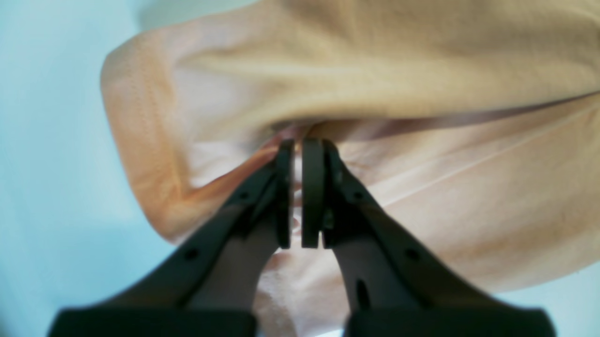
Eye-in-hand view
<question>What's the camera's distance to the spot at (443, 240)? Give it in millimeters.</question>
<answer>Approximately 119 mm.</answer>
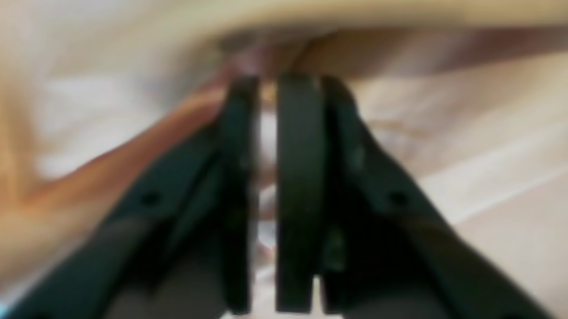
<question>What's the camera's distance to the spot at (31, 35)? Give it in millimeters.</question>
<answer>Approximately 128 mm.</answer>
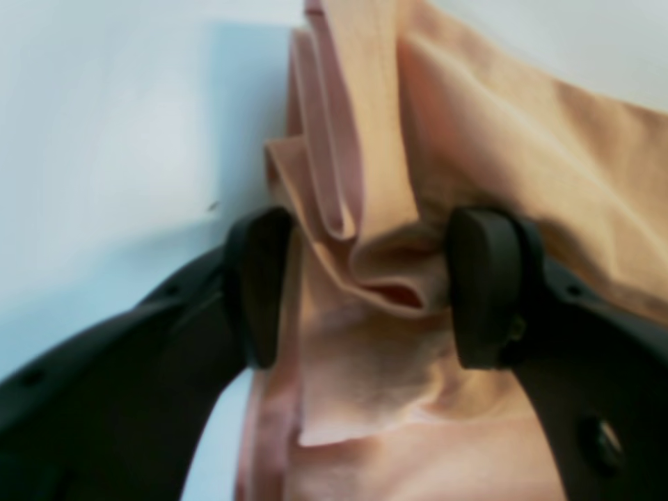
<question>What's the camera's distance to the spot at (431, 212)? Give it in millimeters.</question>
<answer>Approximately 104 mm.</answer>
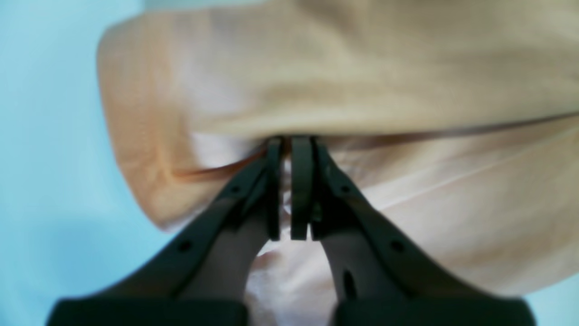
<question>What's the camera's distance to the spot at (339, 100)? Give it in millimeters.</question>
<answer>Approximately 107 mm.</answer>
